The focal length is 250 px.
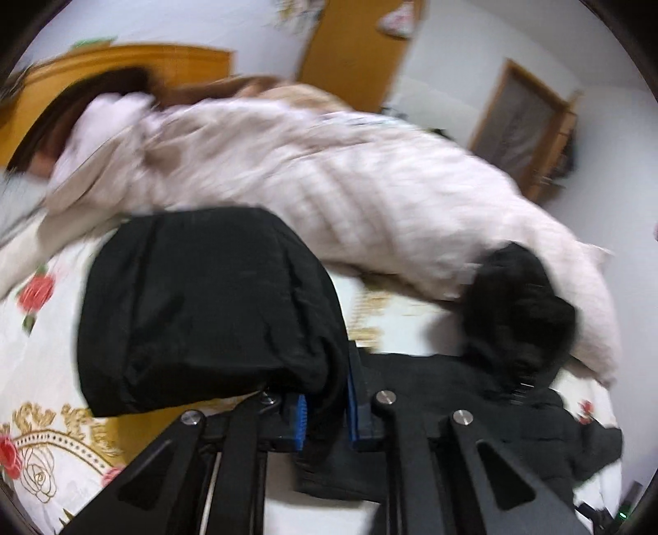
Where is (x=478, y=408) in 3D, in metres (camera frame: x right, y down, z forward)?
(0.196, 0.161, 0.251)

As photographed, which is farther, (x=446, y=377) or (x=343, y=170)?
(x=343, y=170)

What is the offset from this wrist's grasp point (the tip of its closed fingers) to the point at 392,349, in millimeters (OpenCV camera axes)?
(92, 58, 201)

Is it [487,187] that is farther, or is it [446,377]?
[487,187]

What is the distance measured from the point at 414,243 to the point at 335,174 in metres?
0.162

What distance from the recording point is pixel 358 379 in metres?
0.087

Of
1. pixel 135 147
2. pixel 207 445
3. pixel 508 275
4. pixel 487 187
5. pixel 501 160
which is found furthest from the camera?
pixel 501 160

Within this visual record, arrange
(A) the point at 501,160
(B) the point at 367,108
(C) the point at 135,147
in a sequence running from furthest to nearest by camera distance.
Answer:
(A) the point at 501,160
(B) the point at 367,108
(C) the point at 135,147

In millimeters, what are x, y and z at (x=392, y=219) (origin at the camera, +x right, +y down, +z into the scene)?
(100, -94, 364)

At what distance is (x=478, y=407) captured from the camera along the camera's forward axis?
0.826 feet

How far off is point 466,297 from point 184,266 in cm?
34.9

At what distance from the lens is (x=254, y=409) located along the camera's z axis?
72 millimetres

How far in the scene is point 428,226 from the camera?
36.7cm

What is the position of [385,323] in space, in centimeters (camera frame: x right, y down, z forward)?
(8.9, 6.0, 36.4)

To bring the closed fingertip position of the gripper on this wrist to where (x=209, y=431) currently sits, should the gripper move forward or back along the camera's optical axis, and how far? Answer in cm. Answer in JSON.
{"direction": "back", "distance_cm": 6.7}

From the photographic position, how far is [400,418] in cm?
6.4

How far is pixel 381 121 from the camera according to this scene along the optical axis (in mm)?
422

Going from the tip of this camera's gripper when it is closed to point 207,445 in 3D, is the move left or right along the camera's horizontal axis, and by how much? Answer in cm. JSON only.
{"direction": "left", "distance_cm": 3.6}

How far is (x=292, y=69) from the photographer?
1606mm

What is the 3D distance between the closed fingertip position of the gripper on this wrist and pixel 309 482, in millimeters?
147

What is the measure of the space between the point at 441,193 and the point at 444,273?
0.138 metres

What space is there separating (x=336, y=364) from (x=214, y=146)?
40.9 cm

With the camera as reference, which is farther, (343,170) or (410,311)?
(410,311)

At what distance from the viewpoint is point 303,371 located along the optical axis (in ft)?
0.273

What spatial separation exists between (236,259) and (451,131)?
276.5cm

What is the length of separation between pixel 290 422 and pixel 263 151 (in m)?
0.395

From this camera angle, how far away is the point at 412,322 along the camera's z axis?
1.260ft
